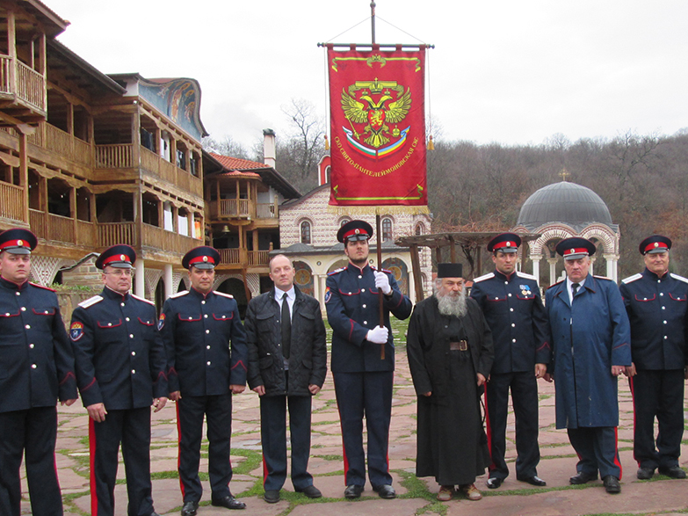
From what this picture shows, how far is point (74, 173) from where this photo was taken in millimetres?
21729

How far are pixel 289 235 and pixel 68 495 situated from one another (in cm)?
3431

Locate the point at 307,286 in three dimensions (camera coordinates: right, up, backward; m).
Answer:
(-1.85, -1.46, -38.42)

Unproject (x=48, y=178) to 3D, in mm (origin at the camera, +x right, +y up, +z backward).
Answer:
(-7662, 2063, -20348)

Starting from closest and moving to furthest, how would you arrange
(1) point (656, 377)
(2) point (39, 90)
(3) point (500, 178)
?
1. (1) point (656, 377)
2. (2) point (39, 90)
3. (3) point (500, 178)

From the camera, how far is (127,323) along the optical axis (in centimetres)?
497

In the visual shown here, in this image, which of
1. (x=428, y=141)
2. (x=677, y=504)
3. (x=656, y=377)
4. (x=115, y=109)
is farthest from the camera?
(x=115, y=109)

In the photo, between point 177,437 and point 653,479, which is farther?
point 177,437

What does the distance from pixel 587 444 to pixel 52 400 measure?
3682mm

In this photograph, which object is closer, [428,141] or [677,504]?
[677,504]

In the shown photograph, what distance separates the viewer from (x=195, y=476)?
5047 millimetres

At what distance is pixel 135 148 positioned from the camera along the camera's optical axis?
75.8 feet

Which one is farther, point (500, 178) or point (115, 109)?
point (500, 178)

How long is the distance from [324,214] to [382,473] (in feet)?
114

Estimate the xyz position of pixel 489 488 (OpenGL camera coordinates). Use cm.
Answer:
(107, -169, -529)

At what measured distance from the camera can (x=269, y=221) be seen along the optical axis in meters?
38.1

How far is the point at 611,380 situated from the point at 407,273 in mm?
33020

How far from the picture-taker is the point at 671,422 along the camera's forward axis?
5353mm

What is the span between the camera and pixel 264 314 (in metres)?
5.45

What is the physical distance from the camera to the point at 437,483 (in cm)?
539

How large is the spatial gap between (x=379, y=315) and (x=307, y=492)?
1385 mm

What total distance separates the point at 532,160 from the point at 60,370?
202 feet

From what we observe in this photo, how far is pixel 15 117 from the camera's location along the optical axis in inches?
647
